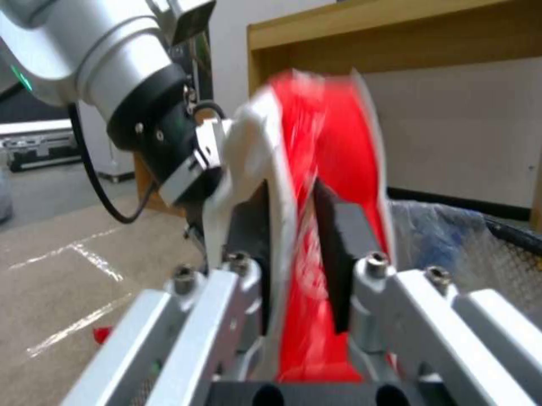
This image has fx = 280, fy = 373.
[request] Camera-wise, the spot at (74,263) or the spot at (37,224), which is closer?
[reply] Comparing the spot at (74,263) and the spot at (37,224), the smaller distance from the camera belongs to the spot at (74,263).
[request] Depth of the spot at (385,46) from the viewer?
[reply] The z-distance from the camera to the spot at (385,46) is 1.51 m.
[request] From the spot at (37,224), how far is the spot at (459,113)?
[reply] A string stretched from the spot at (37,224) to the spot at (459,113) would measure 2.51 m.
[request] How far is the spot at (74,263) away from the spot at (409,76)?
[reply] In the real scene, the spot at (74,263) and the spot at (409,76) are separated by 1.88 m, point to point.
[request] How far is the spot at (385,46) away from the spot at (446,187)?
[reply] Between the spot at (385,46) and the spot at (446,187), the distance is 0.68 m.
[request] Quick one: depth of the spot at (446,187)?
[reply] Looking through the camera, the spot at (446,187) is about 1.55 m away.
